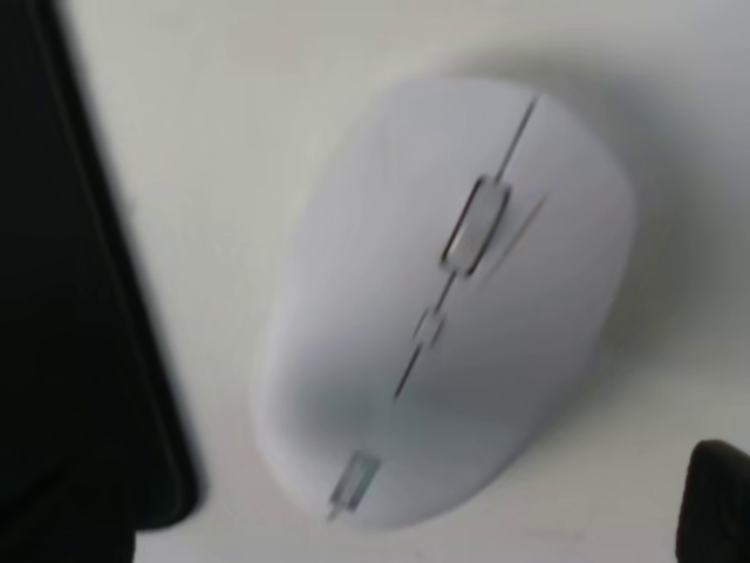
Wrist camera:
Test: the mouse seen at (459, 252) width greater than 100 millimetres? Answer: nope
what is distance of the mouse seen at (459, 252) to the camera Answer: Close to 12.5 centimetres.
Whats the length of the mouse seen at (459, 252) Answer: Probably 9.2 centimetres.
